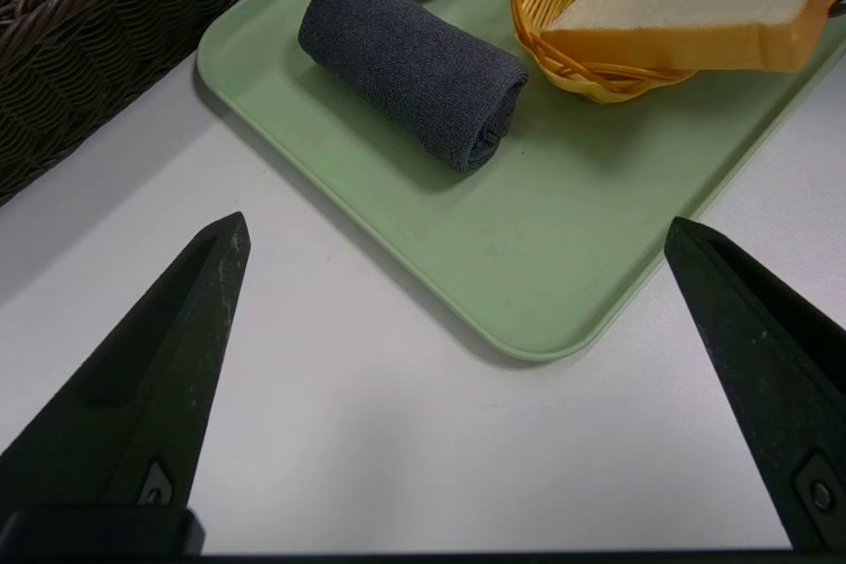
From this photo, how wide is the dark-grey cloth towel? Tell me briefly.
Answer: roughly 5.1 cm
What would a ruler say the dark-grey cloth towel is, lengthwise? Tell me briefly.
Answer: Somewhere around 11.8 cm.
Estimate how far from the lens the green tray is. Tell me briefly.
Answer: I'd say 27.6 cm.
